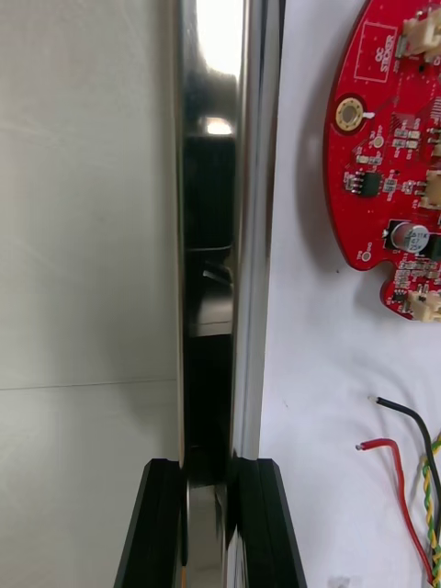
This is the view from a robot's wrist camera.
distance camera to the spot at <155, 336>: 0.106 m
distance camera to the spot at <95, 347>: 0.105 m
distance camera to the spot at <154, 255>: 0.098 m
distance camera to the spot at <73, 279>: 0.097 m
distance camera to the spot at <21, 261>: 0.093 m
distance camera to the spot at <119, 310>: 0.099 m
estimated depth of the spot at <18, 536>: 0.123 m
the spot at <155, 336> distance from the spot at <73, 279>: 0.028 m
